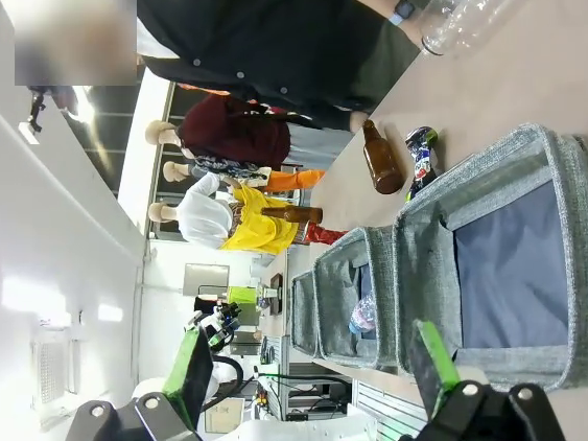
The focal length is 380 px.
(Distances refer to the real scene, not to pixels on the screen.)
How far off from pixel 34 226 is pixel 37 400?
1.353 meters

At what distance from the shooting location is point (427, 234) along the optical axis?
1.654ft

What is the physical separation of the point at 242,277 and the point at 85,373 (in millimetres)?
3462

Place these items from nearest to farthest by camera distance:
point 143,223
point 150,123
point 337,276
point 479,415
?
point 479,415 < point 337,276 < point 150,123 < point 143,223

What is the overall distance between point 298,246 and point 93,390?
283.0cm

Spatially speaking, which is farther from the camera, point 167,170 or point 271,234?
point 167,170

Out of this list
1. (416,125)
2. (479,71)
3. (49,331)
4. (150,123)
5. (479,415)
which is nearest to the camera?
(479,415)

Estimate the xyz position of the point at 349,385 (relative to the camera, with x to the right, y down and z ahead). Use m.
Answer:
(0.388, 1.156, 2.460)

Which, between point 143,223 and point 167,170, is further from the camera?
point 143,223

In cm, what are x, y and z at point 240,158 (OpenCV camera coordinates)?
(-31.8, -37.2, 222.0)

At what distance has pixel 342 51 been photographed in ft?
2.445

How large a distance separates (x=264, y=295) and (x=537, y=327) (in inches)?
104.27

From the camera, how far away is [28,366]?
215.3cm

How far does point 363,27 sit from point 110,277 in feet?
14.853

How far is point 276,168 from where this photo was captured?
237.0 cm

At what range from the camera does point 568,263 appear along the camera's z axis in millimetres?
220

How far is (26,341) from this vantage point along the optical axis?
2.189 meters

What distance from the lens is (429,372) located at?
11.0 centimetres

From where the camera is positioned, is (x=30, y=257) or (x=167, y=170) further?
(x=167, y=170)

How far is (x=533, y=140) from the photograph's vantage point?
0.898 ft

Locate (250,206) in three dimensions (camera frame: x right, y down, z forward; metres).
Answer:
(-0.318, -0.103, 2.721)

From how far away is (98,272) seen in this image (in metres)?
3.904

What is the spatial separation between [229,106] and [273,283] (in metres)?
1.285
